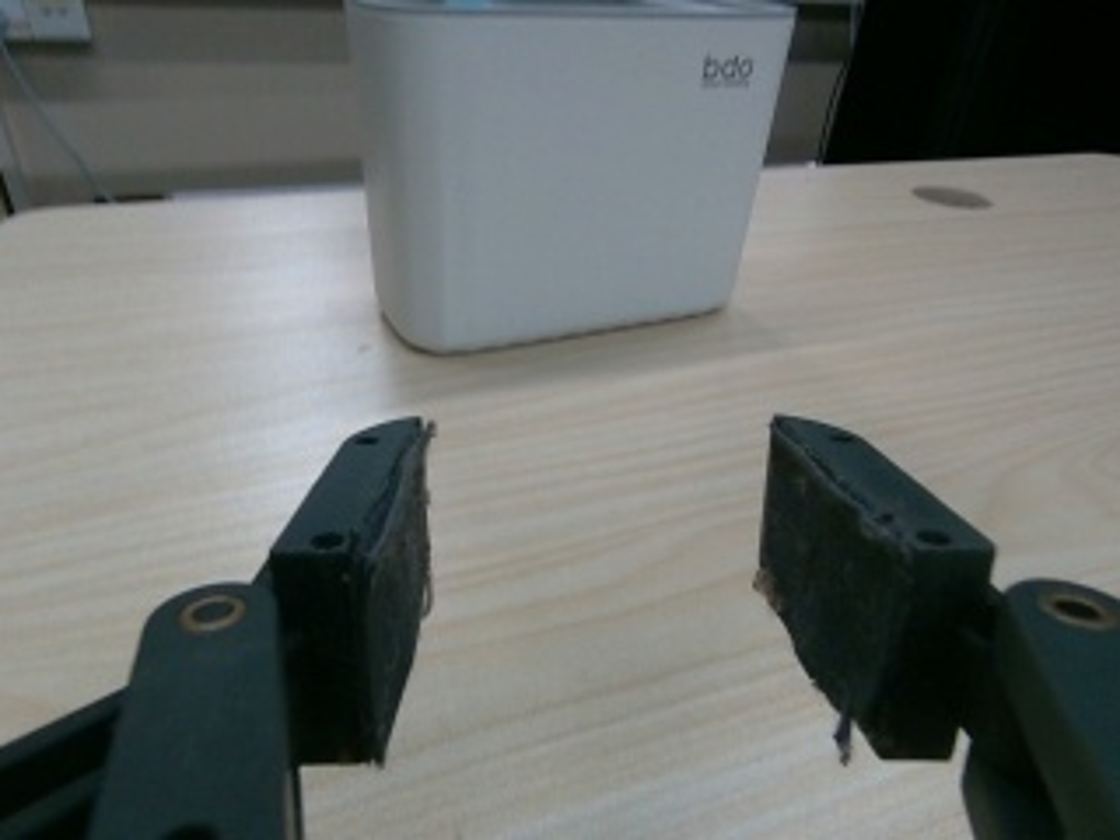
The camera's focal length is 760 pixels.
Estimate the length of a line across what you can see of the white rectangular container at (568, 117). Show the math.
Actual size ≈ 14.1 cm
Edges: (365, 176), (757, 176)
Apparent size = 757 - 365 = 392 px
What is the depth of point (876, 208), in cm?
47.1
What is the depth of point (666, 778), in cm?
13.8
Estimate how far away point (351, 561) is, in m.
0.07
